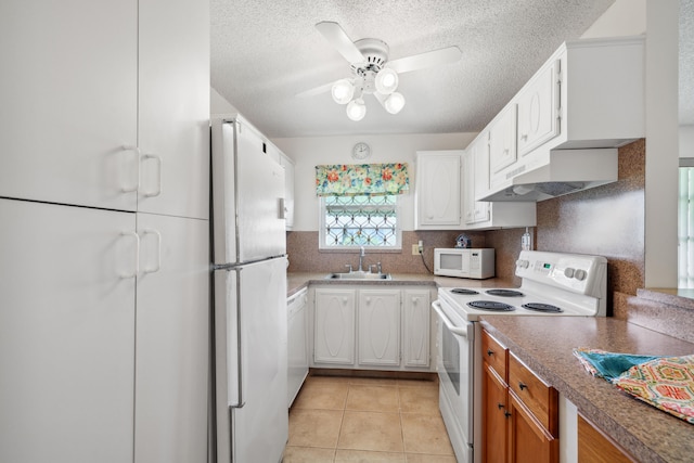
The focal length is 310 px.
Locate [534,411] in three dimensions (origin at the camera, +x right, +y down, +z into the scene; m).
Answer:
(0.63, 0.61, 1.03)

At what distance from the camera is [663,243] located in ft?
4.23

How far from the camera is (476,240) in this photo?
11.1 feet

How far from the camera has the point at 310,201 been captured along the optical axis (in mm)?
3535

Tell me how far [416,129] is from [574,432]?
292cm

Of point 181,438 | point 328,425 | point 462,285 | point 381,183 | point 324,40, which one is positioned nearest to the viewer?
point 181,438

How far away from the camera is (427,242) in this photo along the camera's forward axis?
3385 millimetres

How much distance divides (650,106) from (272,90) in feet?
7.38

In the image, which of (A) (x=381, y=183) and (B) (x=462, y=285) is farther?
(A) (x=381, y=183)

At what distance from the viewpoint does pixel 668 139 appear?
127cm

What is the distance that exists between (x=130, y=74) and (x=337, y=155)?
2.78 meters

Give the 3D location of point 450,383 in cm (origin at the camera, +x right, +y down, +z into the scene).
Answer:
(67, 98, 198)

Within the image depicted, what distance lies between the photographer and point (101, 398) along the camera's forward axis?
0.69 metres

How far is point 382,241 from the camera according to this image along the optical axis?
3.48 m

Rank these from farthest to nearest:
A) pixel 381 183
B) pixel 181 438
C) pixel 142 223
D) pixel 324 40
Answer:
pixel 381 183, pixel 324 40, pixel 181 438, pixel 142 223

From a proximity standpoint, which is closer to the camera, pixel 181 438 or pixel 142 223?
pixel 142 223

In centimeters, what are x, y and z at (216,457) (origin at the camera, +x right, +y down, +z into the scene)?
(-50, 87, 118)

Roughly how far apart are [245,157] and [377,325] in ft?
6.86

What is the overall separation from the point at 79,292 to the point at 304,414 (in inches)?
82.0

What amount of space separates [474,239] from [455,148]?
1030 millimetres

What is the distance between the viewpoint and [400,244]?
3.43 m

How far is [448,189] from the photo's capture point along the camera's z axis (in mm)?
3062

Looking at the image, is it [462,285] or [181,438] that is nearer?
[181,438]
